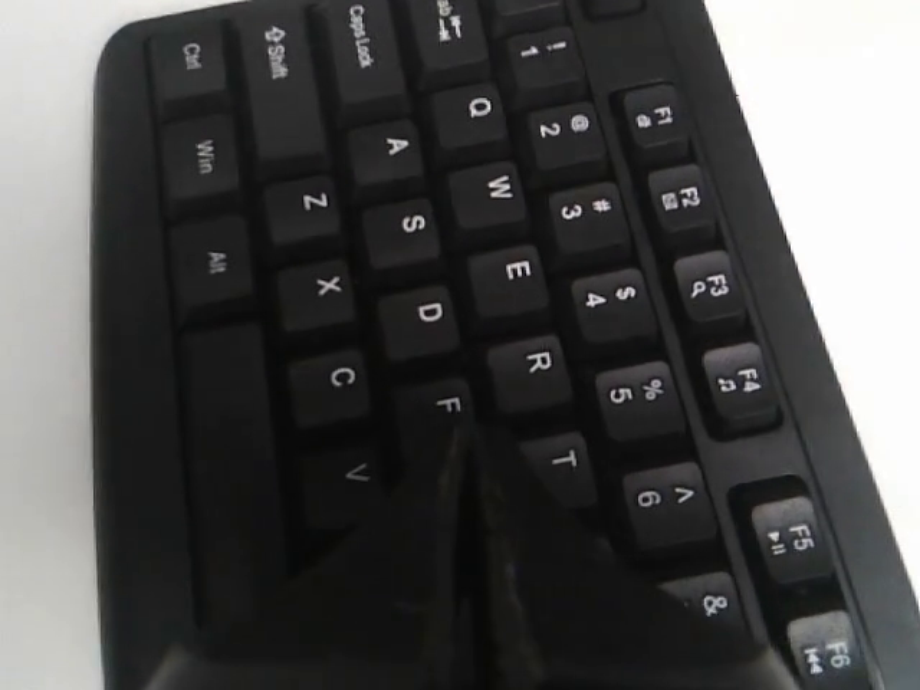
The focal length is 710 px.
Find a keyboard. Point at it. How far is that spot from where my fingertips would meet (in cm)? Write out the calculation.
Where the fingertips would meet: pixel (468, 516), depth ≈ 12.0 cm
Keyboard: pixel (433, 216), depth ≈ 14.7 cm
Forward = object depth - fingertip depth = 14.7 - 12.0 = 2.7 cm
Right of the fingertips ≈ -0.7 cm
Down from the fingertips ≈ -5.5 cm
Total distance = √(forward² + right² + down²) = √(2.7² + (-0.7)² + (-5.5)²) = 6.2 cm
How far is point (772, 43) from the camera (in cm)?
17.3
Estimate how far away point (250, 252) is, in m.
0.15
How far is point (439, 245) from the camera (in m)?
0.14
